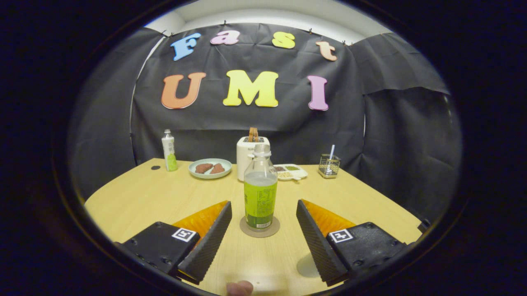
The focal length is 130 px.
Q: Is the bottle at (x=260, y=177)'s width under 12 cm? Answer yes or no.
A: Yes.
